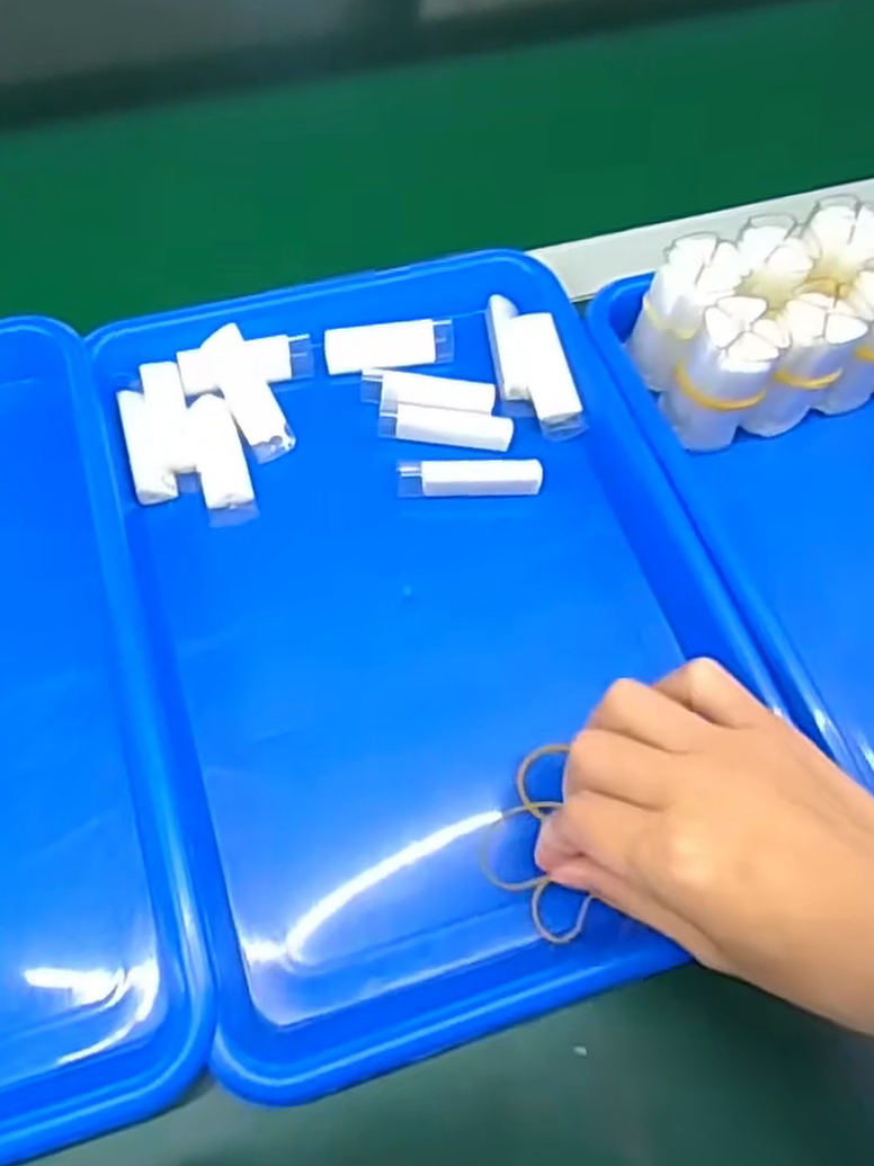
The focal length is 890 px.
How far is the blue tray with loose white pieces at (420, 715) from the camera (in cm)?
38.8
